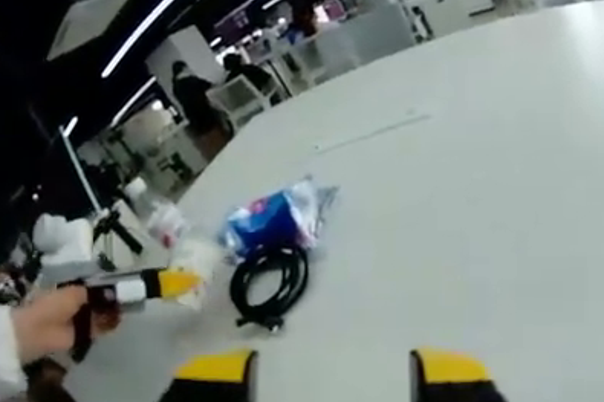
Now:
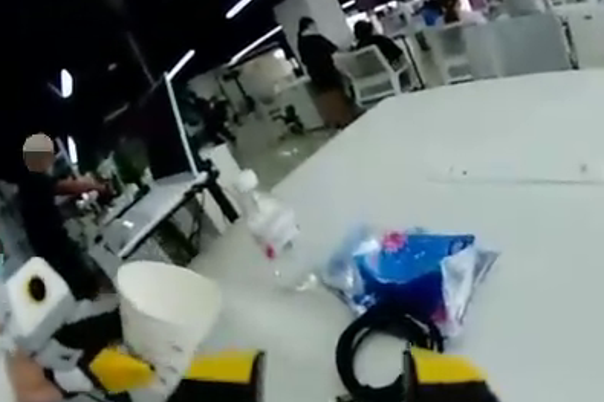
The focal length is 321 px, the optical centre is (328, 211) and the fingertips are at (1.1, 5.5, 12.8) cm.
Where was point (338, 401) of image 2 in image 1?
[238, 323]
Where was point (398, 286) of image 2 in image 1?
[264, 228]
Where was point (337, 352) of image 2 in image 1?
[230, 290]
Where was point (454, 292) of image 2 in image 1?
[303, 213]
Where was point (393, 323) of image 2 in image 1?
[270, 261]
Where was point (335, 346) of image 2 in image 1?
[231, 292]
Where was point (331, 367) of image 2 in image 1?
[230, 307]
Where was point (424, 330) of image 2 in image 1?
[290, 254]
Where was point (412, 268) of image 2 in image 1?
[271, 211]
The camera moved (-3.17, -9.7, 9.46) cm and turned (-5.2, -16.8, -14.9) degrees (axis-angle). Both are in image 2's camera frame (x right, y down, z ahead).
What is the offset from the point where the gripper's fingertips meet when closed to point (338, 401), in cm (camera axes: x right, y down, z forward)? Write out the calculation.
Same point in image 1: (238, 323)
Lens distortion: too large to triangulate
Depth: about 24.8 cm
Right of the camera: about 0.9 cm
Down from the camera: about 16.8 cm
Offset = (right, down, depth) - fingertips = (0.9, 16.8, 24.8) - (1.1, 5.5, 12.8) = (-0.2, 11.3, 12.0) cm
Between the fingers? no
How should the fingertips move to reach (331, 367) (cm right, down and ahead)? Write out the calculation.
Same point in image 1: (230, 307)
Lens distortion: too large to triangulate
Depth: about 30.6 cm
Right of the camera: about 0.3 cm
Down from the camera: about 16.2 cm
Offset = (right, down, depth) - fingertips = (0.3, 16.2, 30.6) - (1.1, 5.5, 12.8) = (-0.8, 10.7, 17.8) cm
Between the fingers? no
